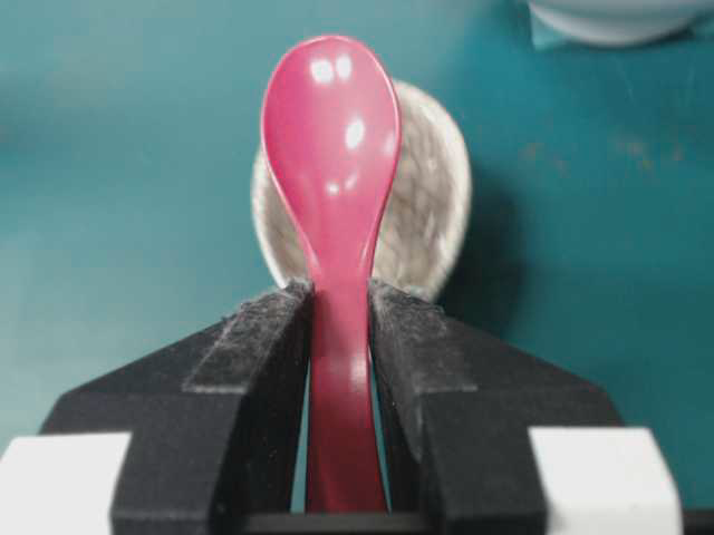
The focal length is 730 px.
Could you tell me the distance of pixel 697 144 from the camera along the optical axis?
226 millimetres

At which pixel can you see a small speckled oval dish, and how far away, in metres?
(430, 202), 0.212 metres

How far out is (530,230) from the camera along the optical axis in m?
0.221

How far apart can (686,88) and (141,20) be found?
21.0 centimetres

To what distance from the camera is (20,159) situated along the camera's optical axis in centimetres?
26.9

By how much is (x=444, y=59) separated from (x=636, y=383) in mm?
133

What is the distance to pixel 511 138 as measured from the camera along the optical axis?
9.38 inches

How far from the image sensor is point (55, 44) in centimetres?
29.8

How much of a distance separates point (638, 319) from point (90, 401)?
0.159 metres

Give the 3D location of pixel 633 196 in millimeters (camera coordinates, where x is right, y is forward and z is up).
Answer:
(85, 221, 25)

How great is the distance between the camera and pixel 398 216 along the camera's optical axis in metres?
0.225

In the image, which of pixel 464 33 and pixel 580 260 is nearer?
pixel 580 260

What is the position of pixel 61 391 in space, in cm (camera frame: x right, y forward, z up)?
(-8.7, 21.7, -3.4)

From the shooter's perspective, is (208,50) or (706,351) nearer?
(706,351)

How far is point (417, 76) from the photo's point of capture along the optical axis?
25.8 centimetres

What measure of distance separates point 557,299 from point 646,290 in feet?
0.081

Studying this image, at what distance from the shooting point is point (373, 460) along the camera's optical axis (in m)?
0.147

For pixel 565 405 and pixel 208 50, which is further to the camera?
pixel 208 50
